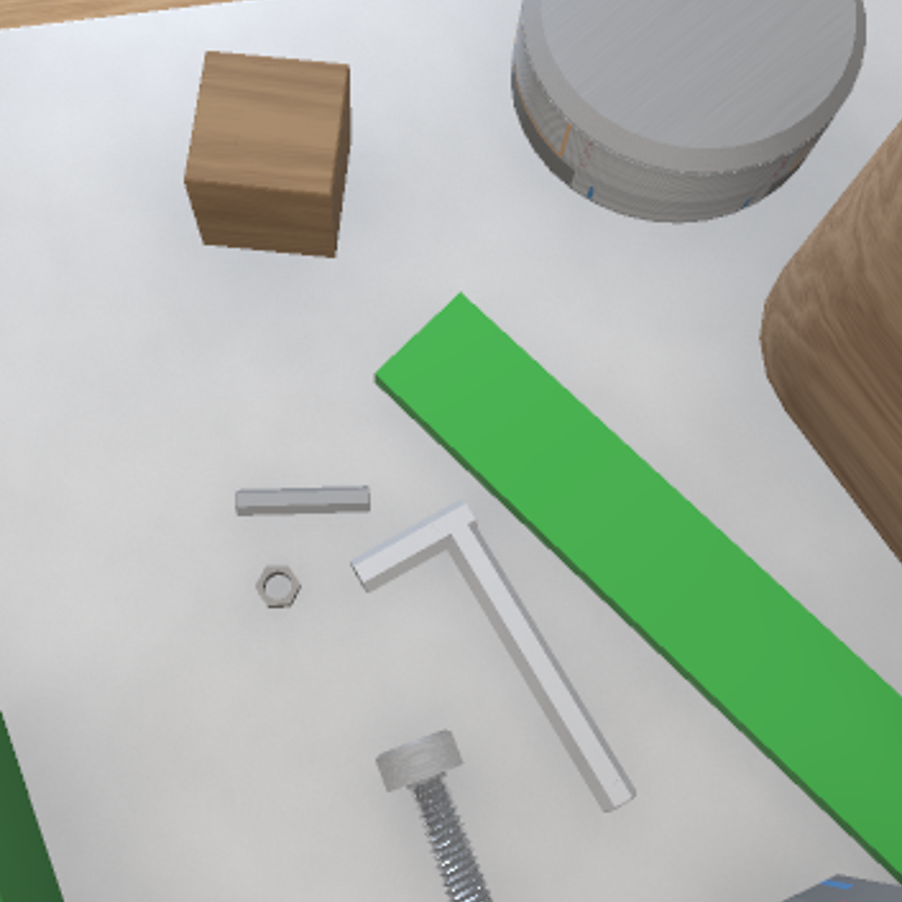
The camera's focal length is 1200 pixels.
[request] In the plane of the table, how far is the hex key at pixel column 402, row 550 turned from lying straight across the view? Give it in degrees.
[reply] Around 59 deg.
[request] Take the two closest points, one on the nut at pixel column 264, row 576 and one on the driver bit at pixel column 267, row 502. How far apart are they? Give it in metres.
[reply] Around 0.013 m.
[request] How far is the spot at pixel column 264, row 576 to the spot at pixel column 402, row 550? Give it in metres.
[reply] Around 0.034 m.
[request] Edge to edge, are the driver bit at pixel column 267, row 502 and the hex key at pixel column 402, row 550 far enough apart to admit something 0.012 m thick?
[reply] No.
